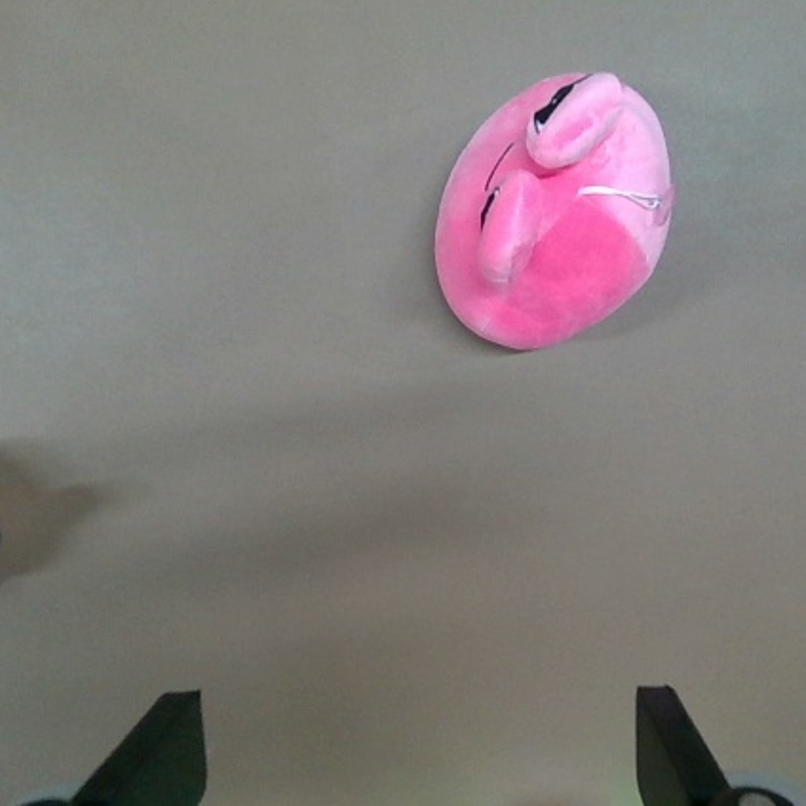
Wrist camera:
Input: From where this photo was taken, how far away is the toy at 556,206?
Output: 43.6cm
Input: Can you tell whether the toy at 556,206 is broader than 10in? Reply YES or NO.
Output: NO
